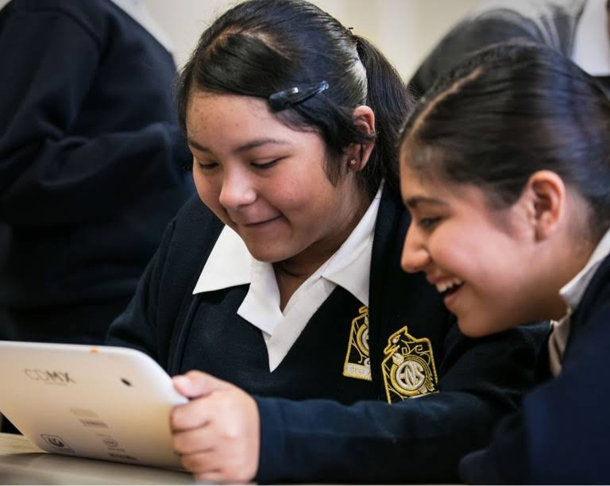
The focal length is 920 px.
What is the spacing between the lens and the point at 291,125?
4.04 ft

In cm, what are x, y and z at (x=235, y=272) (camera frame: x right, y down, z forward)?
(-11, 5, 142)

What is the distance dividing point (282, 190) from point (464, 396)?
39 centimetres

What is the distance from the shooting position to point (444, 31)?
2.89 meters

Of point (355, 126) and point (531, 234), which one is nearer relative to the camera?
point (531, 234)

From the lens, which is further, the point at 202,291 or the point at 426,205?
the point at 202,291

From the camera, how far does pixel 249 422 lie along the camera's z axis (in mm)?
922

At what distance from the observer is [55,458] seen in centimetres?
114

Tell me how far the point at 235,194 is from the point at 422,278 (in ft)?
0.91

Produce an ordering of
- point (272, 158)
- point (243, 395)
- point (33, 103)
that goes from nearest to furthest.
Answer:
point (243, 395) → point (272, 158) → point (33, 103)

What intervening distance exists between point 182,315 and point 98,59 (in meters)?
0.69

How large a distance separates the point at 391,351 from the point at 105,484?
423mm

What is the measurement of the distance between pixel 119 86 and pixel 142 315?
1.94 feet

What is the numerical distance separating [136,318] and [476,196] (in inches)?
28.3

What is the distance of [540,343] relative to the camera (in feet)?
3.71

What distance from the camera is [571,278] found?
99 centimetres

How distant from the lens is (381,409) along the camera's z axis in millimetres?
983

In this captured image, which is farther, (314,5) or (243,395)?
(314,5)

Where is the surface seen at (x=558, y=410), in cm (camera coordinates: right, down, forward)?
(22, 14, 79)

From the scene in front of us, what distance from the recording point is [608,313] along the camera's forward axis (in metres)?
0.84

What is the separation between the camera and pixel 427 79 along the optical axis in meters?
2.27

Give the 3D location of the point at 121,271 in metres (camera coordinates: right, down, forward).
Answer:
(-0.38, 0.06, 1.90)

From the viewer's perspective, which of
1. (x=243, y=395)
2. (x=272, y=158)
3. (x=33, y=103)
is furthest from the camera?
(x=33, y=103)
